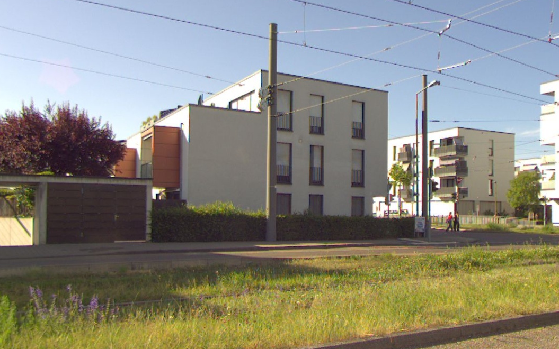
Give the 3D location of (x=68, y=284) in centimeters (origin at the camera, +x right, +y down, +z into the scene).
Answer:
(-378, 188, 926)

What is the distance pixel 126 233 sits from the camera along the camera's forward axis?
21.6 meters

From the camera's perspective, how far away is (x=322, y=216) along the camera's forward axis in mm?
26554

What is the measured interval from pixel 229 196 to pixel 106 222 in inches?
322

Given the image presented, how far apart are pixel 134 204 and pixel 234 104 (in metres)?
12.5

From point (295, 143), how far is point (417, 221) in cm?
847

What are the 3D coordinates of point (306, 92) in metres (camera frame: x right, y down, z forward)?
(1.60, -4.66, 31.12)

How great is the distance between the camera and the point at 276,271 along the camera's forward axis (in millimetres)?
11153

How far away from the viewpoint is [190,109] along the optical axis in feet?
88.9

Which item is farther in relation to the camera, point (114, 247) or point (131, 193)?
point (131, 193)

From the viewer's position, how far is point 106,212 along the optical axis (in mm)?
21218

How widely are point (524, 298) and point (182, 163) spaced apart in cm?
2198

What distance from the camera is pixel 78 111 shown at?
29571mm

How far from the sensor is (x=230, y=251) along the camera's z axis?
16731 mm

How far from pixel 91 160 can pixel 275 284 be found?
1980cm

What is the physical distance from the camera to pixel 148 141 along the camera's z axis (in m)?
29.9

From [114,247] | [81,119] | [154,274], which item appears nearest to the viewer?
[154,274]

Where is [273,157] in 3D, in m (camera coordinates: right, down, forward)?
(-0.37, -0.94, 29.61)

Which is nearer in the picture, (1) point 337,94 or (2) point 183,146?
(2) point 183,146

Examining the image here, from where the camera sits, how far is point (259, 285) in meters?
9.73

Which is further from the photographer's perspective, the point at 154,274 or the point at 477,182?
the point at 477,182

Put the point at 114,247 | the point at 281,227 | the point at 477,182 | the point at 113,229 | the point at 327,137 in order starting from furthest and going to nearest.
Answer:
the point at 477,182
the point at 327,137
the point at 281,227
the point at 113,229
the point at 114,247

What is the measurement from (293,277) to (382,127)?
25.1 meters
